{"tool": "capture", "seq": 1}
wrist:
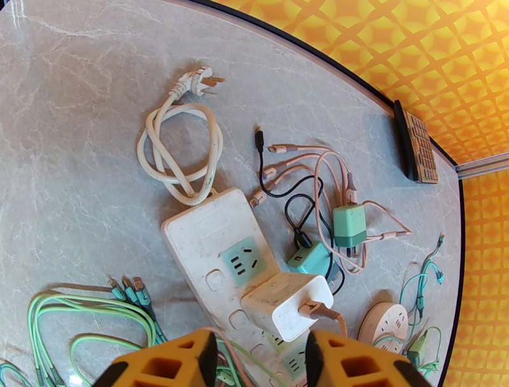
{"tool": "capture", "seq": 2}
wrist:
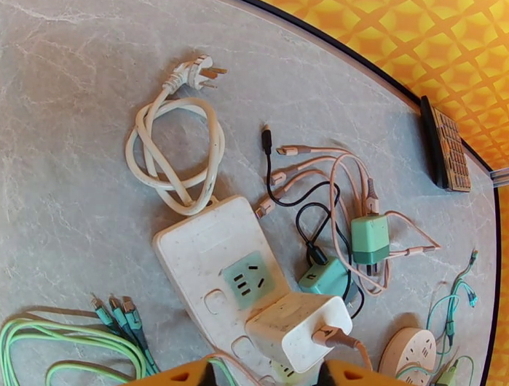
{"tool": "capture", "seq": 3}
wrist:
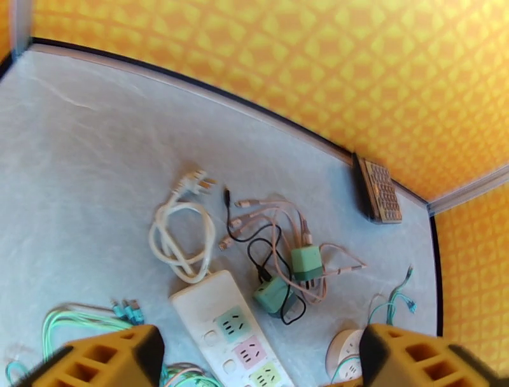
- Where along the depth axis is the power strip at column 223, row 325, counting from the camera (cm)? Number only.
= 28
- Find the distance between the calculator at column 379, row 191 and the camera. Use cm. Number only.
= 54
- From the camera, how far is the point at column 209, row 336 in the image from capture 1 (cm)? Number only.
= 8
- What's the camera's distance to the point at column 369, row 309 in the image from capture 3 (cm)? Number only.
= 44
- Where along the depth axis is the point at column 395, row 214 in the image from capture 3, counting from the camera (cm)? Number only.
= 56
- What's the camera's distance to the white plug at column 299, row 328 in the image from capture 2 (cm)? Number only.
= 17
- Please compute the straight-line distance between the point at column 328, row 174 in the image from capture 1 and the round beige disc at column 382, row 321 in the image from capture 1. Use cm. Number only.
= 22
